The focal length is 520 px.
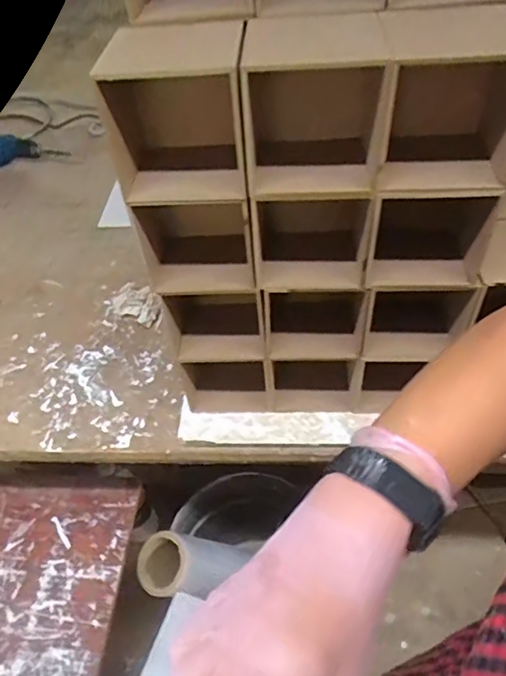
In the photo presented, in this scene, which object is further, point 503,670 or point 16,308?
point 16,308

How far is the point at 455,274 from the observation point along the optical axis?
544mm

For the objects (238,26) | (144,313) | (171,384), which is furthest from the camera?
(144,313)

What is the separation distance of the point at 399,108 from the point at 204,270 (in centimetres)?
25.9

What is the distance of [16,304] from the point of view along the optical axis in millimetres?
911

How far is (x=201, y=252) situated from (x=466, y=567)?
3.305 feet

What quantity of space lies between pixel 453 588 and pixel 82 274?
41.34 inches

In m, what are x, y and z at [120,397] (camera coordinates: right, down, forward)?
(-0.192, 0.086, 0.757)

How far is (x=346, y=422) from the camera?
0.695 metres

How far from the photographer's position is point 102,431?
28.30 inches

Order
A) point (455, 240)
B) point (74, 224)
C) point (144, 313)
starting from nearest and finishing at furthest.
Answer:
point (455, 240), point (144, 313), point (74, 224)

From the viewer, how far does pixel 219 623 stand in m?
0.249

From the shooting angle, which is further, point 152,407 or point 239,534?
point 239,534

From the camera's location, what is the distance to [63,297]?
922 mm

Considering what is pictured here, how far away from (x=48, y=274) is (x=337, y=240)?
59.3 centimetres

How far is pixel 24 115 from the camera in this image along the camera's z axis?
143.8 cm

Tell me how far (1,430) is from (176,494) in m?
0.653

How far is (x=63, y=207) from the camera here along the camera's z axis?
3.649 ft

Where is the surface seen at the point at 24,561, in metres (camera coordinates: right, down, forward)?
(-0.343, 0.336, 0.787)

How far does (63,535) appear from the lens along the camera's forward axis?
813 millimetres

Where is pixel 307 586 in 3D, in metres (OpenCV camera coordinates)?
(0.027, 0.122, 0.258)

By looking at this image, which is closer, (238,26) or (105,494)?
(238,26)

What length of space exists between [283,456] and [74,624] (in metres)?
0.375
